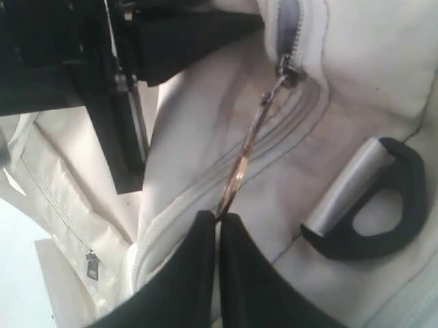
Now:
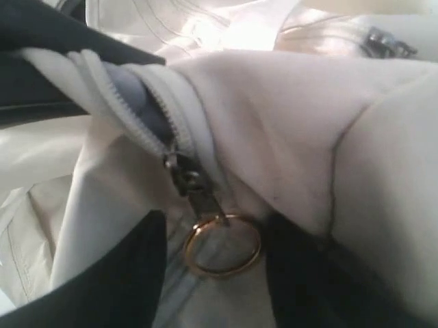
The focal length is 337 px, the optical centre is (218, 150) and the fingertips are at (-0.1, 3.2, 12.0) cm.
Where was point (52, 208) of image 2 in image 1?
[59, 130]
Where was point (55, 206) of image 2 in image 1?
[61, 128]
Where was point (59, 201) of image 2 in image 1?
[65, 123]
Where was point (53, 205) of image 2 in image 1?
[59, 127]
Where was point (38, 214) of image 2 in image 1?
[48, 137]
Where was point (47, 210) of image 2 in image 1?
[55, 133]
